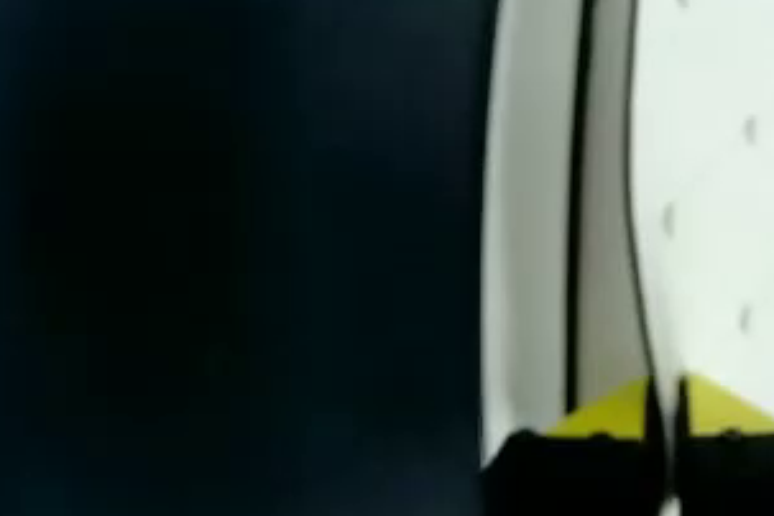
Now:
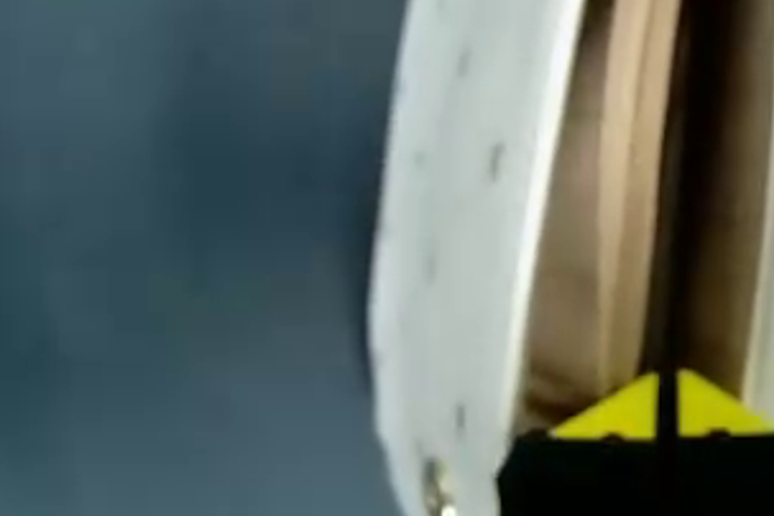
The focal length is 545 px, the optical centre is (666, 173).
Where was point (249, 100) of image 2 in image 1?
out of view
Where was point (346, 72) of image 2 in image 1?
out of view
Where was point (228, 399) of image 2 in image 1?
[292, 442]
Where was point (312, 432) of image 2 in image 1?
[423, 478]
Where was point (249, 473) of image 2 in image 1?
out of view
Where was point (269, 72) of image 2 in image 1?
out of view
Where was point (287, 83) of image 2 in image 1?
out of view
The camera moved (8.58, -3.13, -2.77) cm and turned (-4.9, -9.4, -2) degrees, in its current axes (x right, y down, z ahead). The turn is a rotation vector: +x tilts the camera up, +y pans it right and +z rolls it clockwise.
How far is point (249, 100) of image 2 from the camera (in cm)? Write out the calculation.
In image 1: out of view, so can't triangulate
Depth by eye ≈ 14.4 cm
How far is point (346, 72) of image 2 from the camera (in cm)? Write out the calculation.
In image 1: out of view, so can't triangulate
Depth by eye ≈ 16.5 cm
